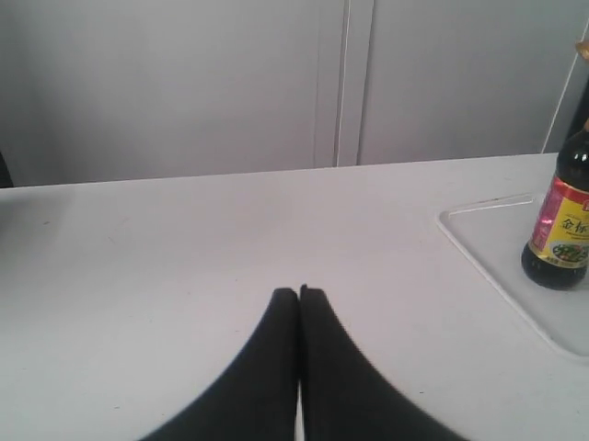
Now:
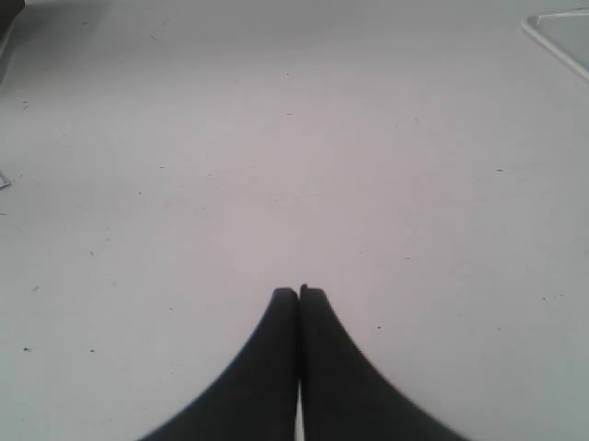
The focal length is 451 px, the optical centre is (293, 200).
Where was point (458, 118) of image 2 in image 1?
[386, 330]
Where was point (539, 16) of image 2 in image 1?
[450, 213]
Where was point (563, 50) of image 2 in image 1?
[470, 249]
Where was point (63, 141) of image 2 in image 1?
[26, 380]
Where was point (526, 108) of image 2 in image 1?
[442, 317]
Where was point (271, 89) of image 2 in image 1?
[224, 301]
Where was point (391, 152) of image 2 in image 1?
hidden
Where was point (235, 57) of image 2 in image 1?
[190, 262]
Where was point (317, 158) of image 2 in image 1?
hidden
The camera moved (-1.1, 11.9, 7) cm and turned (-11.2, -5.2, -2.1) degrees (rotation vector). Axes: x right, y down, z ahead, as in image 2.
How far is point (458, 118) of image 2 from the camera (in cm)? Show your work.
Match in image 1: (386, 330)
Lens distortion: small
Without the rotation = (386, 330) rotated by (11.2, 5.2, 2.1) degrees = (422, 244)
Shift in y = 244 - 118 = 126 px
Pixels from centre = 244 - 200 = 44 px
Depth = (focal length · move down - pixels from centre · move ahead) / shift = (451 · 11.9 - 44 · 7) / 126 = (5366.9 - 308) / 126 = 5058.9 / 126 = 40.1 cm
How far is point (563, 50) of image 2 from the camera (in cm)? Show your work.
Match in image 1: (470, 249)
Lens distortion: small
Without the rotation = (470, 249) rotated by (11.2, 5.2, 2.1) degrees = (518, 168)
Shift in y = 168 - 50 = 118 px
Pixels from centre = 168 - 200 = -32 px
Depth = (focal length · move down - pixels from centre · move ahead) / shift = (451 · 11.9 - (-32) · 7) / 118 = (5366.9 - (-224)) / 118 = 5590.9 / 118 = 47.4 cm
